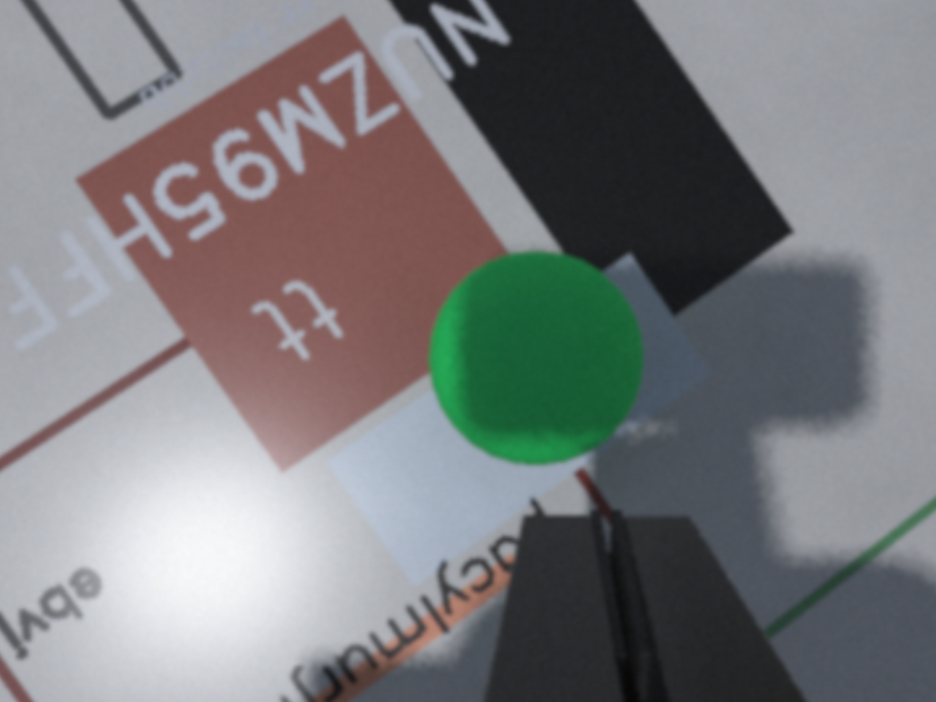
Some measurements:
**Question:** How far am I from the ball, measured at the fingertips?
**Answer:** 7.9 cm.

**Question:** How far is the point at column 126, row 539 from where the fingertips are?
**Answer:** 13.3 cm.

**Question:** Sideways and up-down adjustment to point the claw at the point at column 625, row 97?
**Answer:** Right 1.6 cm, up 2.5 cm.

**Question:** How far forward along the gripper's axis does the point at column 211, row 440 sit relative to the gripper's fingertips?
**Answer:** 10.2 cm.

**Question:** Camera view: the point at column 211, row 440 left or right of the gripper?
**Answer:** Left.

**Question:** Say the depth of the point at column 625, row 97.
**Answer:** 22.1 cm.

